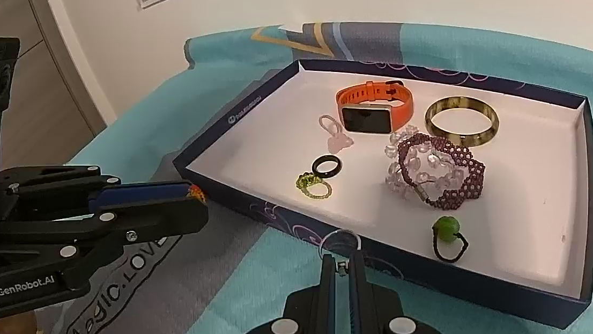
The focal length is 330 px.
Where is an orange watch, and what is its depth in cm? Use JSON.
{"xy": [359, 117], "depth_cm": 26.5}
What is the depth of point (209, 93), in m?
0.42
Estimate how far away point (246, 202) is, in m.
0.21
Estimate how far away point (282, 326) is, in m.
0.08
